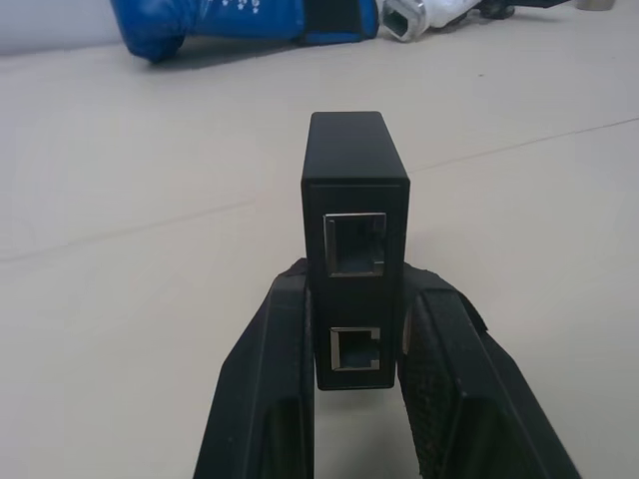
**Judging by the image, how wide do you think the black box is (centimeters)?**
1.9 centimeters

**longest dimension the black box
a: 3.1 centimeters
b: 7.4 centimeters
c: 11.4 centimeters
d: 4.8 centimeters**
b

